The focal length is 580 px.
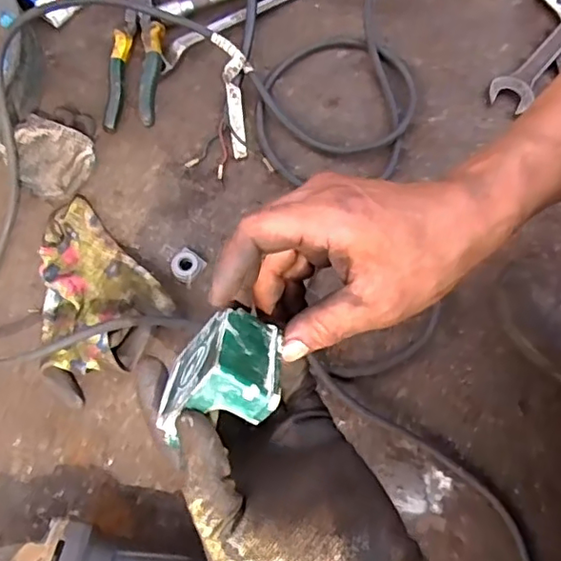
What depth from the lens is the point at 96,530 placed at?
44.2 cm

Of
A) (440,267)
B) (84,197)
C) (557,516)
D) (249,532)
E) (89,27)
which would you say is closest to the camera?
(249,532)

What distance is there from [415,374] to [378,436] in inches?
2.55

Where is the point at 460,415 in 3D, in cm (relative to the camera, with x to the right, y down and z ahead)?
(16.1, 12.1, 52.5)

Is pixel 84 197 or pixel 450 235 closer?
pixel 450 235

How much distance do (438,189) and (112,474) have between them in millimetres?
364

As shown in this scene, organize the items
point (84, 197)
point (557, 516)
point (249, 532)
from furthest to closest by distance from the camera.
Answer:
1. point (84, 197)
2. point (557, 516)
3. point (249, 532)

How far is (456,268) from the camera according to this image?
31.2 centimetres

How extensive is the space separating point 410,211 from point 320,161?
0.293 meters

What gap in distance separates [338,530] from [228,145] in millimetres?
401

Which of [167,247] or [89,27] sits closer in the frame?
[167,247]

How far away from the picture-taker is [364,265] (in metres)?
0.303

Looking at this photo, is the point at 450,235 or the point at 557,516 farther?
the point at 557,516

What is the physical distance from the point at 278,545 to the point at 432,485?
28.1 cm

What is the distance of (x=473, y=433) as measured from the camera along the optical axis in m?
0.521

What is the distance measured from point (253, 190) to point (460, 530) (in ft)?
1.179

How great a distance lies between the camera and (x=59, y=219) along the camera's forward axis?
0.546m

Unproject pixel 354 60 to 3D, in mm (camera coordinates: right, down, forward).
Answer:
(78, -231, 614)

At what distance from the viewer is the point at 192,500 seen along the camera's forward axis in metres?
0.268

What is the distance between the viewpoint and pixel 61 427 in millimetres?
510

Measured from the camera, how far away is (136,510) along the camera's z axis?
491 millimetres

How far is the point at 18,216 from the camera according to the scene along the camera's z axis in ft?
1.830

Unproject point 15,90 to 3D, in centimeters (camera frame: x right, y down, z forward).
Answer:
(-24.9, -17.8, 54.4)
